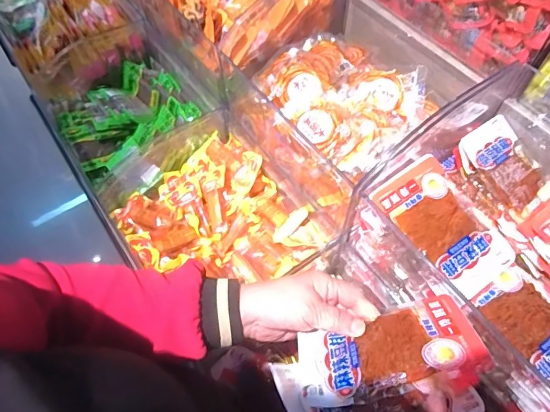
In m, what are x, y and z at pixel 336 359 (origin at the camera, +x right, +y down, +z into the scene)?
(0.053, 0.133, 0.345)

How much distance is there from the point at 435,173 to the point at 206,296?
29.0cm

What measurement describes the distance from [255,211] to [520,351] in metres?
0.400

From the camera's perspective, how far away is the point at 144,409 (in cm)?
22.6

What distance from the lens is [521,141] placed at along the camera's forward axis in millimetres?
522

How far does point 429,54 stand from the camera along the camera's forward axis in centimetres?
61.0

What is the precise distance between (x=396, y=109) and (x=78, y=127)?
2.066ft

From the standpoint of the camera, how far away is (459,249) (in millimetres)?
430

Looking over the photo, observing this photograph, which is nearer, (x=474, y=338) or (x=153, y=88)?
(x=474, y=338)

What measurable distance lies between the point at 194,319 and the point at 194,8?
0.508 metres

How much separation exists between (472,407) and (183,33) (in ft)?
2.176

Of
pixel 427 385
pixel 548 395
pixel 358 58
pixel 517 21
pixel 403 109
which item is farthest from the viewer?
pixel 358 58

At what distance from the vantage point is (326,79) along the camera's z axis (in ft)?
1.947

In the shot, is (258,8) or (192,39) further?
(192,39)

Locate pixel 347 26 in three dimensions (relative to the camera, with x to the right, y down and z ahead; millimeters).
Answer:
(124, -308, 682)

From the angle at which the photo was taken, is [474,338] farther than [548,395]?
No

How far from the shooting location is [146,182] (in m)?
0.742

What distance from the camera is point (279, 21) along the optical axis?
63.8 cm

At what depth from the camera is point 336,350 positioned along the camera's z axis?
1.160 feet

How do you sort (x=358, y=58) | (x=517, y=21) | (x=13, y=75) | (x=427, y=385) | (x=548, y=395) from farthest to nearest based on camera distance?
(x=13, y=75)
(x=358, y=58)
(x=517, y=21)
(x=548, y=395)
(x=427, y=385)

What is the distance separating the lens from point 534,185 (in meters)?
0.497

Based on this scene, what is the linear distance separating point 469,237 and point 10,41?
1.117 m

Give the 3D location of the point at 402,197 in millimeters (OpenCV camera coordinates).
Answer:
(144, -9, 448)
